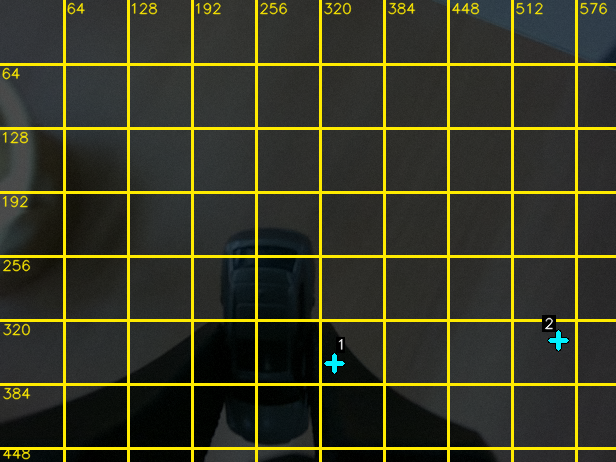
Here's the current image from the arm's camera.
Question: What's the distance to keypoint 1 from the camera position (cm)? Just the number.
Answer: 8.5

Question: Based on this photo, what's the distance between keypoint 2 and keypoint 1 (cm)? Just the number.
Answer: 22.7

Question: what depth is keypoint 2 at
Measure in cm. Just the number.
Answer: 24.4

